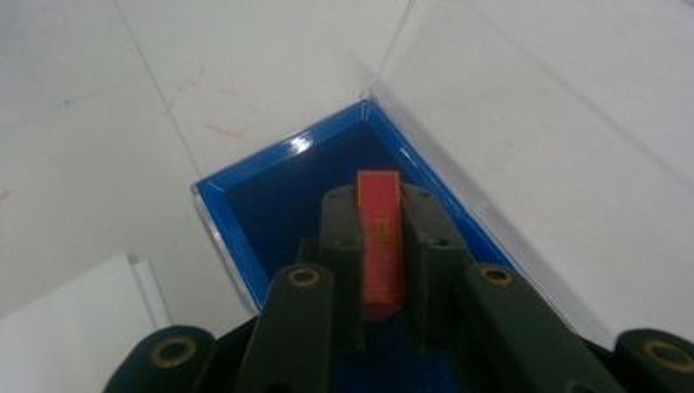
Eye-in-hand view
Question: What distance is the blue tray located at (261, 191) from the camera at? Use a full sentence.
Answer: The blue tray located at (261, 191) is at a depth of 0.147m.

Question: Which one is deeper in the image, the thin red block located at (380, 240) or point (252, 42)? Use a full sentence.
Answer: Comparing how far point (252, 42) and the thin red block located at (380, 240) are from the camera, the farther is point (252, 42).

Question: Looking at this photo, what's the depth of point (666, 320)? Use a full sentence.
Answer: Point (666, 320) has a depth from the camera of 0.141m.

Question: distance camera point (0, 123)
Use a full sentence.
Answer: The depth of point (0, 123) is 0.181m.

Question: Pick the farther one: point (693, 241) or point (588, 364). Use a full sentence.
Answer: Between point (693, 241) and point (588, 364), the one lying at greater depth is point (693, 241).

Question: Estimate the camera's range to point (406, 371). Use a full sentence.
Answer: Point (406, 371) sits 0.119m from the camera.

